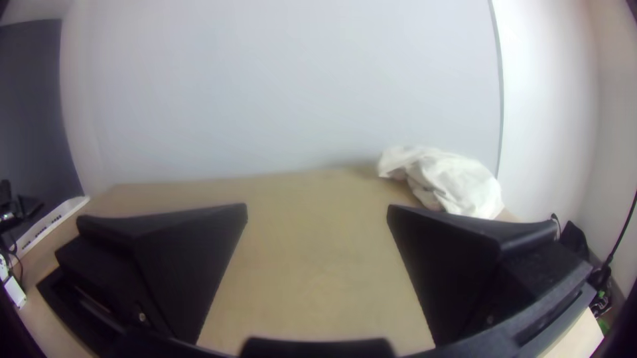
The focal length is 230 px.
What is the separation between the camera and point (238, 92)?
0.656 meters

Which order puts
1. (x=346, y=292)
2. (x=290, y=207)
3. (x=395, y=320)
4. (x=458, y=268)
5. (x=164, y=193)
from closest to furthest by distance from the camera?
(x=458, y=268), (x=395, y=320), (x=346, y=292), (x=290, y=207), (x=164, y=193)

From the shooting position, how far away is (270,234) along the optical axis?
34.2cm

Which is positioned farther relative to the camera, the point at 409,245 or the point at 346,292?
the point at 346,292

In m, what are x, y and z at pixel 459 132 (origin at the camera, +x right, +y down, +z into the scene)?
(0.452, -0.062, 0.634)

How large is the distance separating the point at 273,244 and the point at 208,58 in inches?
23.90

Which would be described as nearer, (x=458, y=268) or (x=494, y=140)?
(x=458, y=268)

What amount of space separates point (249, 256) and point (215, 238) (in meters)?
0.254

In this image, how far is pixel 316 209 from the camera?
0.400m

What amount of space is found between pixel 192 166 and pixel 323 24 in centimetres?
65.7

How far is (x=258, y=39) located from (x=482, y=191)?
0.671 m

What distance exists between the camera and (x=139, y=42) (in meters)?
0.612

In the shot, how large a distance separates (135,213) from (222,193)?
270 millimetres

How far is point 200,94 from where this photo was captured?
0.664 meters

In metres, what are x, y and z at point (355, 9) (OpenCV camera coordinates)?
(0.105, -0.407, 0.553)

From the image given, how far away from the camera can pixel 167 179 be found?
0.780 m

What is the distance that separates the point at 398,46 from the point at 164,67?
78.4 cm

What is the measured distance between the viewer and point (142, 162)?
77.1 centimetres

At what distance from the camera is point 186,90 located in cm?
66.2

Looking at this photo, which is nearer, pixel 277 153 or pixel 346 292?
pixel 346 292

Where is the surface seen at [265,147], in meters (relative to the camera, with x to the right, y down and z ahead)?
(-0.170, -0.015, 0.704)

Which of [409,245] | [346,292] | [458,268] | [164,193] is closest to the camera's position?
[458,268]

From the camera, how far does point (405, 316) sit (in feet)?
0.553
